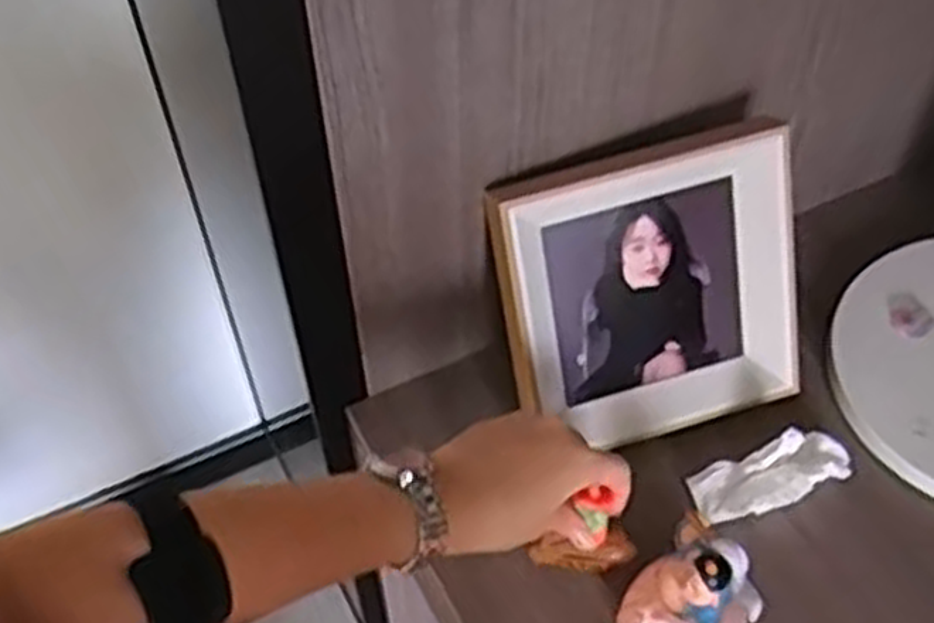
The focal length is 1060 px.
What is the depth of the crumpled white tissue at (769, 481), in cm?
64.3
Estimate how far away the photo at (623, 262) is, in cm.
64.9
